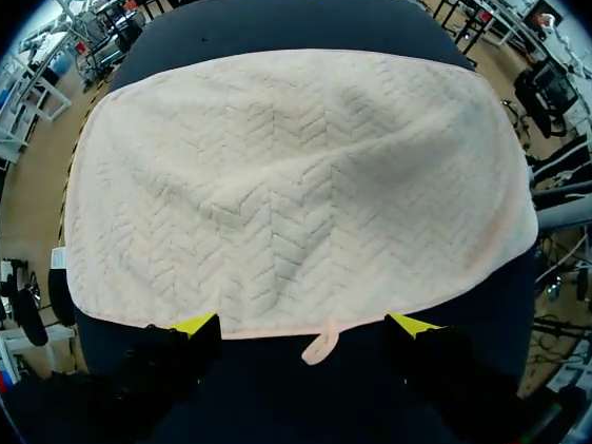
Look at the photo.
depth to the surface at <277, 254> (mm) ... 183
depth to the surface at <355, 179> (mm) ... 196
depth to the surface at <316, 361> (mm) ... 164
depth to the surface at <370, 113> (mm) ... 210
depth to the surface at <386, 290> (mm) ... 180
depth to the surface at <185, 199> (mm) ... 191
